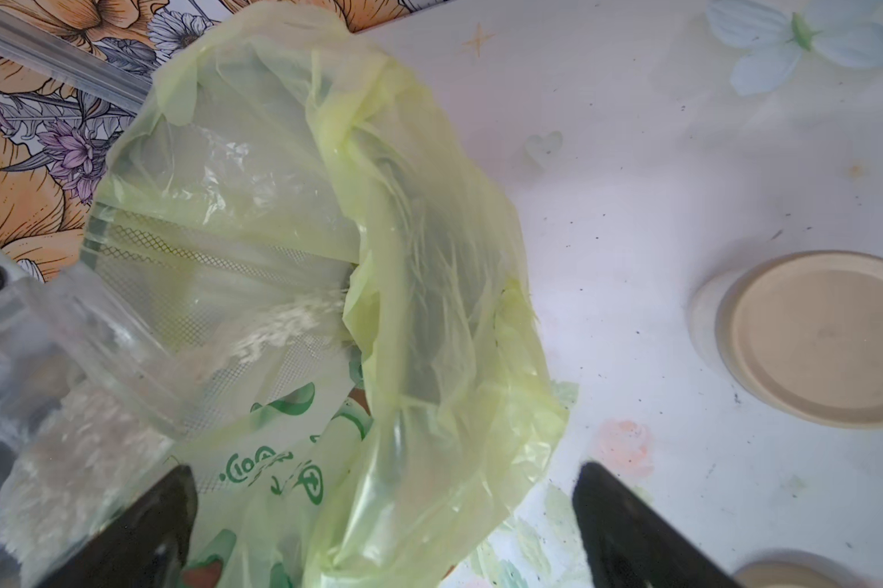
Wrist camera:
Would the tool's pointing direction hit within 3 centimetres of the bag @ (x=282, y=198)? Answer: No
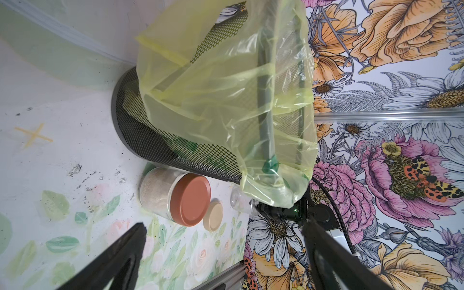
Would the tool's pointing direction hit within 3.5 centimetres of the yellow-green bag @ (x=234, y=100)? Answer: No
